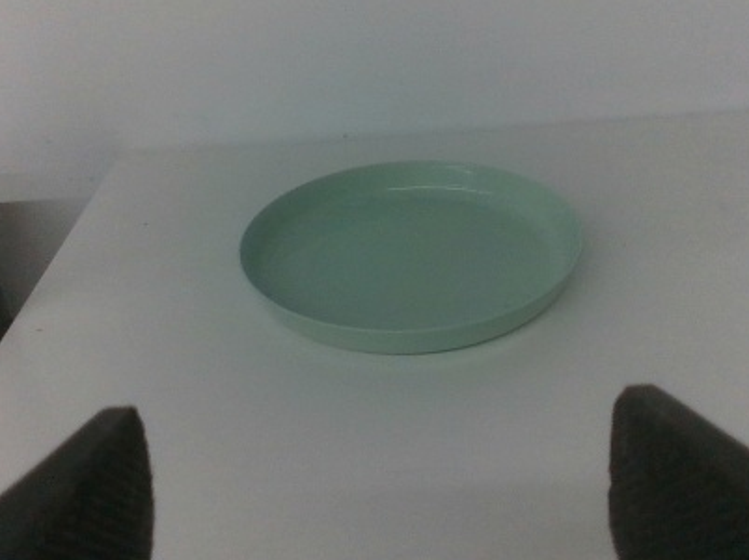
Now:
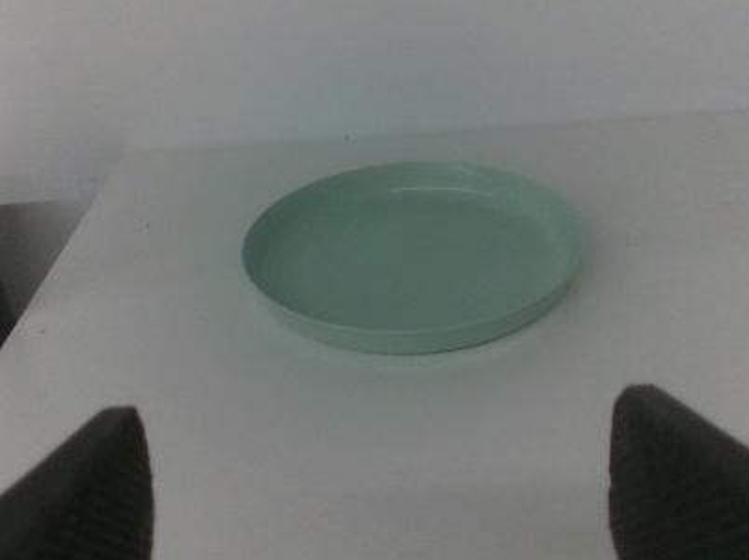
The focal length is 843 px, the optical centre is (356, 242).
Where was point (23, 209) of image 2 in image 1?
[20, 207]
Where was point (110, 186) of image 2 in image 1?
[108, 185]
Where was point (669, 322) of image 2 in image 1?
[668, 322]
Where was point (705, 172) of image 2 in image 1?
[703, 172]
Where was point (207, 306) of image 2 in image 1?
[205, 304]
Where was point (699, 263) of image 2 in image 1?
[698, 263]
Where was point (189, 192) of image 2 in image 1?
[187, 191]
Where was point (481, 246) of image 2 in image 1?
[480, 246]
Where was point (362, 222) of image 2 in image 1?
[360, 221]
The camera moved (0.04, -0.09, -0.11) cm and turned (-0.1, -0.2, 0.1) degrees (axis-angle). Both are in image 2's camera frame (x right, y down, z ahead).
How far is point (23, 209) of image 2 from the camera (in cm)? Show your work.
Match in image 1: (20, 207)
Lens distortion: small
Corrected for the turn = (20, 207) rotated by (0.1, 0.2, -0.1) degrees = (23, 206)
Disparity in y = 206 - 209 = -3 px, too small to triangulate
Depth by eye ~ 68.9 cm
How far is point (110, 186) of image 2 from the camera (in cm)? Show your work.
Match in image 1: (108, 185)
Lens distortion: small
Corrected for the turn = (108, 185) rotated by (0.1, 0.2, -0.1) degrees = (111, 184)
Disparity in y = 184 - 186 = -2 px, too small to triangulate
Depth by eye ~ 61.6 cm
